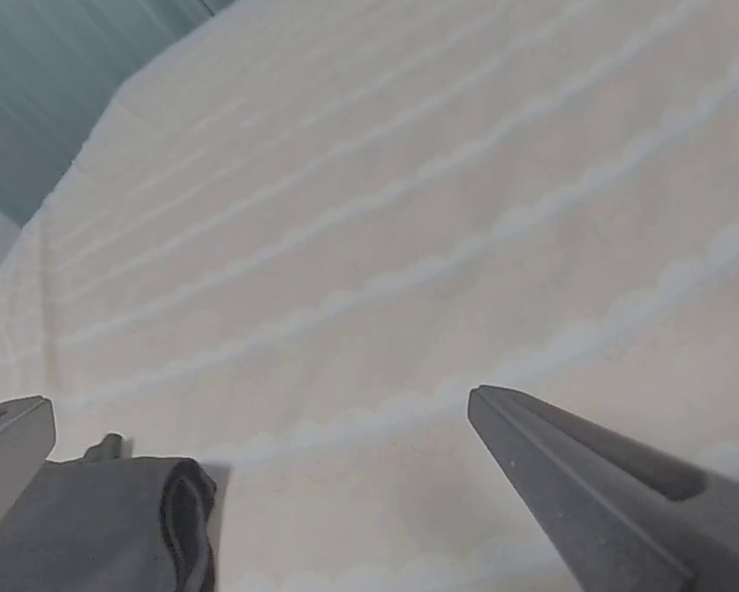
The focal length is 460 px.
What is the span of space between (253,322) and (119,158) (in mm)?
568

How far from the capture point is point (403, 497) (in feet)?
0.682

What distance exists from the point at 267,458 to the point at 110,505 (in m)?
0.100

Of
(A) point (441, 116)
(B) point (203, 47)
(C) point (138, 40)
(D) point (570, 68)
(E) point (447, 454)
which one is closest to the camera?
(E) point (447, 454)

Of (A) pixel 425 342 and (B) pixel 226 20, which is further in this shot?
(B) pixel 226 20

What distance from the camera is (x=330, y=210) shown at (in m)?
0.336

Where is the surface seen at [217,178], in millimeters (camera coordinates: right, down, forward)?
(-158, -121, 453)

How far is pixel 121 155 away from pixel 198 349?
1.829 feet

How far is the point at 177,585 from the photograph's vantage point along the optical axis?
0.675 feet

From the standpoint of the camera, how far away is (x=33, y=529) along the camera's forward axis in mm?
254

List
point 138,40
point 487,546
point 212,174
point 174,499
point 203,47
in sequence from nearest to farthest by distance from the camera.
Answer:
point 487,546, point 174,499, point 212,174, point 203,47, point 138,40

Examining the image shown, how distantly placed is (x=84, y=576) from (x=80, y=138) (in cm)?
187.3

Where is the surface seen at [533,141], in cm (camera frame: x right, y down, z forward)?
(10.6, -9.0, 27.8)

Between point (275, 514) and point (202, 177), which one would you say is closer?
point (275, 514)

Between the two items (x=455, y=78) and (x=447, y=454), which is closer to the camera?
(x=447, y=454)

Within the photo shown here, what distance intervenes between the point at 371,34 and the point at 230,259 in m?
0.314

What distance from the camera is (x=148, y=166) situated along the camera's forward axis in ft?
1.904

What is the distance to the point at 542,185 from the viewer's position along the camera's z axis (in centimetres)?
25.9

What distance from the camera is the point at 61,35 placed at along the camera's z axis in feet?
3.966

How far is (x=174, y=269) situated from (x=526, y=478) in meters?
0.374

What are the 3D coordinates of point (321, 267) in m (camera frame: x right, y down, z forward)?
(-0.031, -0.019, 0.310)

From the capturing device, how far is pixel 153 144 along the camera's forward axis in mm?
636

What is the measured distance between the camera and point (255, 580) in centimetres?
21.0
